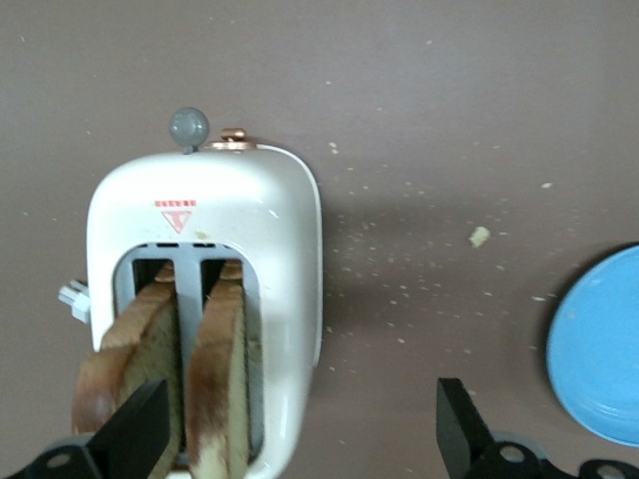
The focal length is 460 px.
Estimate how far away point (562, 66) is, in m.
0.390
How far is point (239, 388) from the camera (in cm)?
24.5
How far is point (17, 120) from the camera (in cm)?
41.4
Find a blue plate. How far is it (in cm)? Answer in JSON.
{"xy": [627, 329], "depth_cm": 42.1}
